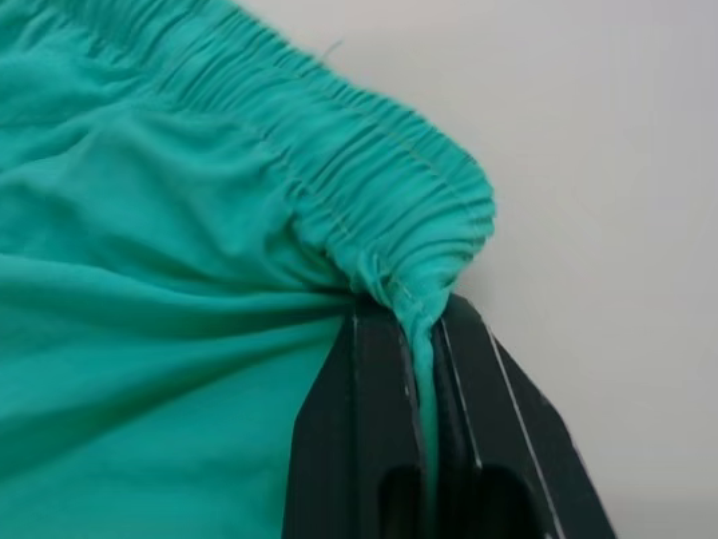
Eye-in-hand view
1. Looking at this photo, what's the depth of the spot at (539, 492) (millimeters)?
56
2. Compute the depth of the spot at (123, 383) in camera coordinates. (Unit: millimeters)
93
3. I'd like the distance from the camera to the spot at (98, 424). (Unit: millimeters)
95
